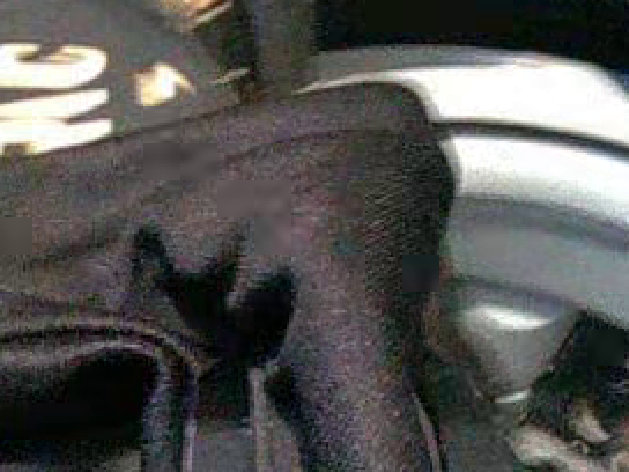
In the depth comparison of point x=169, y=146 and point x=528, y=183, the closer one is point x=169, y=146.
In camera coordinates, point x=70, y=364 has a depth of 10 cm.
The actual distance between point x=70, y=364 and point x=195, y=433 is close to 2 cm.
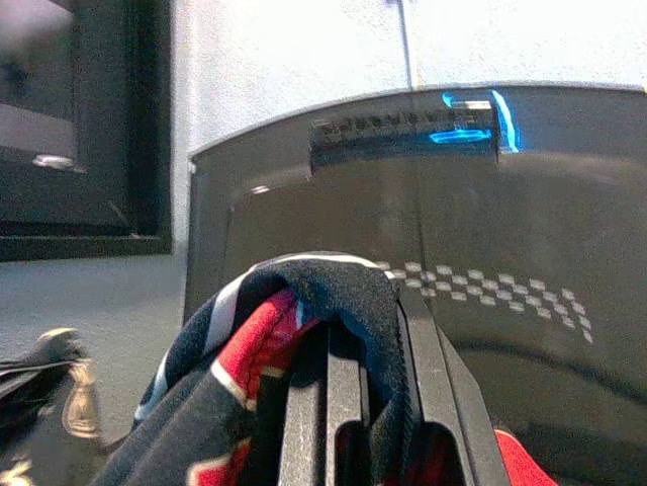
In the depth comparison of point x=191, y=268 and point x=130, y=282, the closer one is point x=191, y=268.
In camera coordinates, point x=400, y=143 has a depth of 30 cm.
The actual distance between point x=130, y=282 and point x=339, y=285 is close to 48 cm.
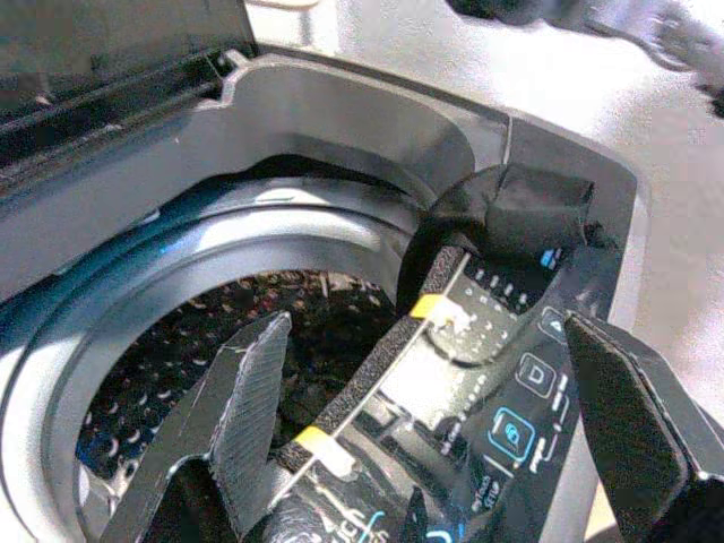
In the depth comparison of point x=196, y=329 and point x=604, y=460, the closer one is point x=604, y=460.
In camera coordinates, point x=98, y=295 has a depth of 41 cm.
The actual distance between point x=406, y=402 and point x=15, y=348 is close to 33 cm.
